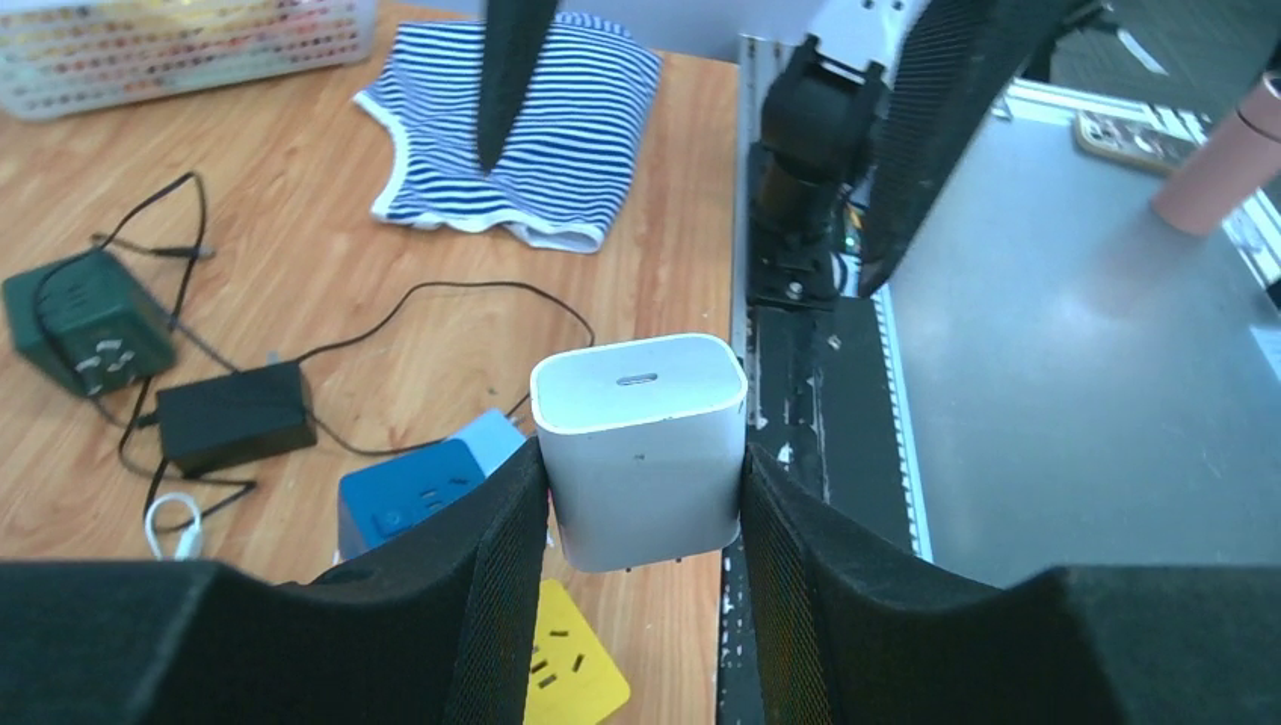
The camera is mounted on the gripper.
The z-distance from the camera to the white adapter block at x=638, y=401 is 5in.
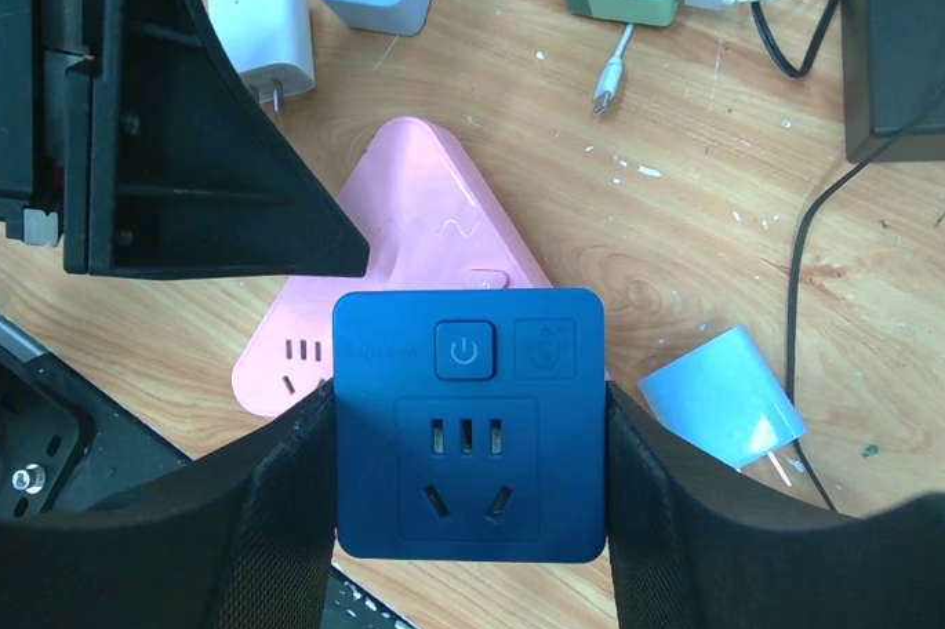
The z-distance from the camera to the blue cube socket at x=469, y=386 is 5in.
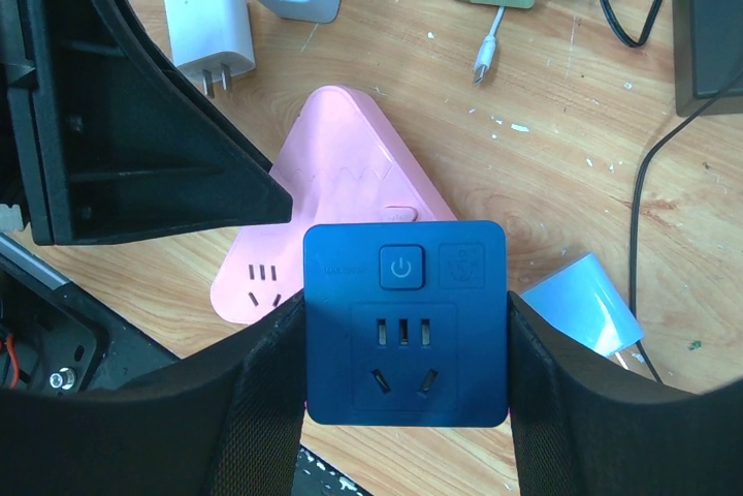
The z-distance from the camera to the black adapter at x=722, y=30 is 7in.
